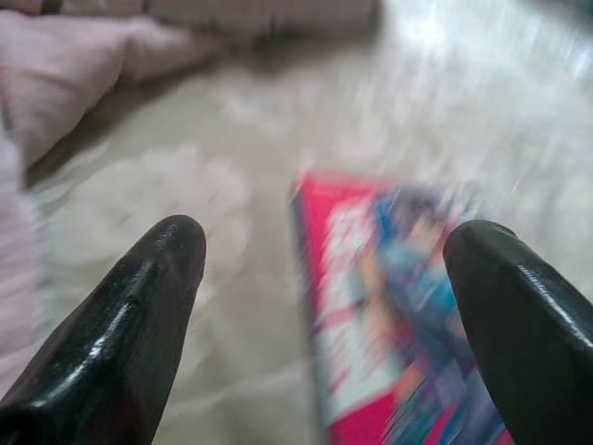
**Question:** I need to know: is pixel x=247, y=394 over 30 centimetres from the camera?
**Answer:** no

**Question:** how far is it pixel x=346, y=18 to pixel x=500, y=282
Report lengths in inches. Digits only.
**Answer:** 16.8

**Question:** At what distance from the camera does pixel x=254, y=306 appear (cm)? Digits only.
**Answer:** 19.7

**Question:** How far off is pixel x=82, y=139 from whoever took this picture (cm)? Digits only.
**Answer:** 23.3

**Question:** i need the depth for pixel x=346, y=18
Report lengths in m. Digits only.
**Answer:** 0.423

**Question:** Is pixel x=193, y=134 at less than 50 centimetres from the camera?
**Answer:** yes

